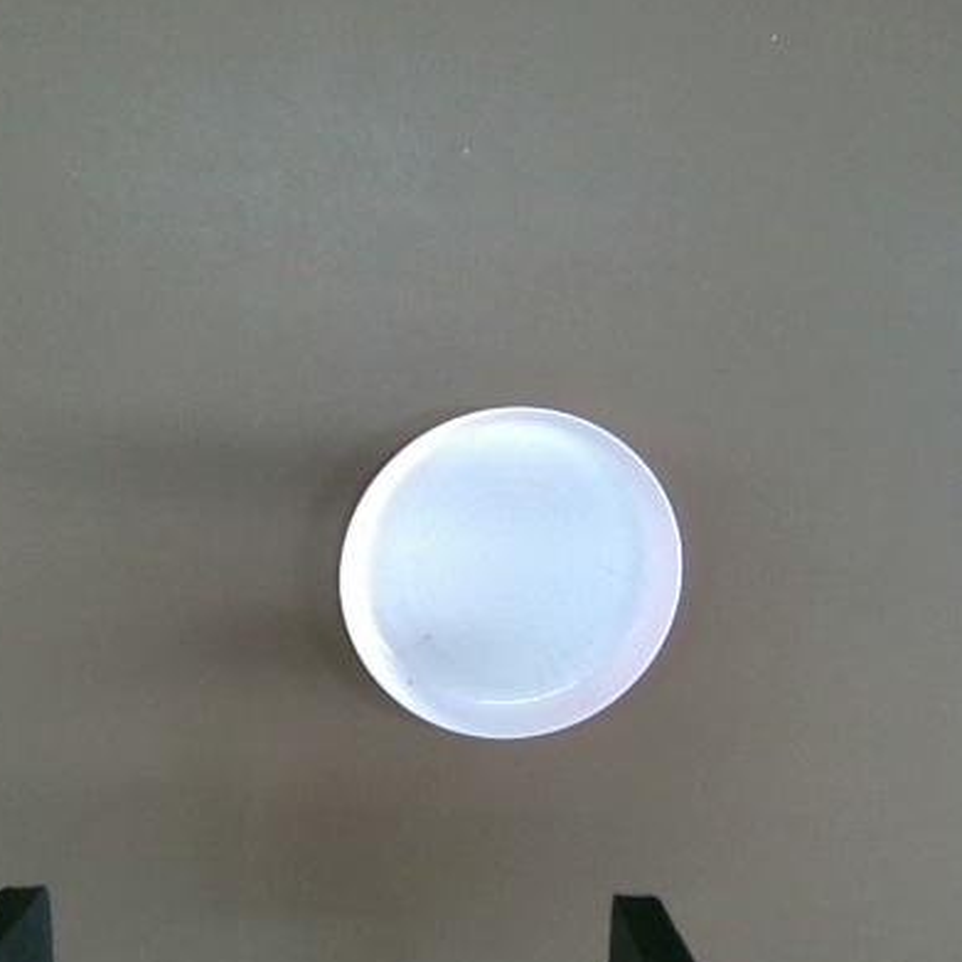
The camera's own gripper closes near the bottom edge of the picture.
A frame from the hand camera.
**Question:** Up or down, and how much, to bring the fingers in line with the pink plate at (x=512, y=572) in the wrist camera picture? Answer in cm.
**Answer:** 1.6 cm up

**Question:** How far left or right should I steer the arm to line up with the pink plate at (x=512, y=572)? Answer in cm.
**Answer:** 7.5 cm to the right

**Question:** what's the forward distance to the pink plate at (x=512, y=572) from the fingertips along the gripper's pointing direction
Answer in cm.
**Answer:** About 36.7 cm

